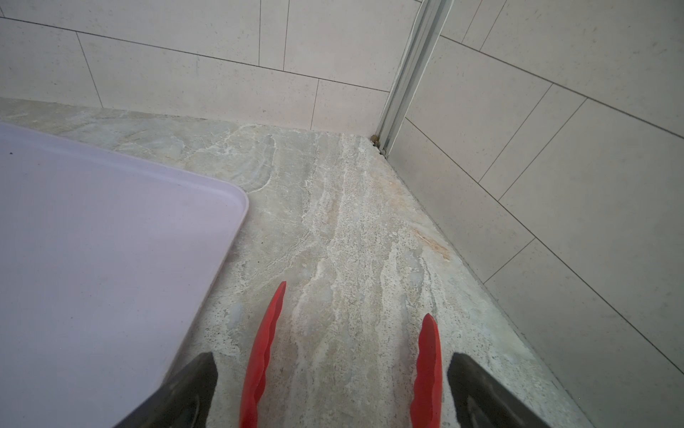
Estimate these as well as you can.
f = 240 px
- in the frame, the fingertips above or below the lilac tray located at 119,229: below
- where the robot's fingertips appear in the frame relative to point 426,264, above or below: below
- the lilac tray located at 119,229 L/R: left
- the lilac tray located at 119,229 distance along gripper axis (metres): 0.120
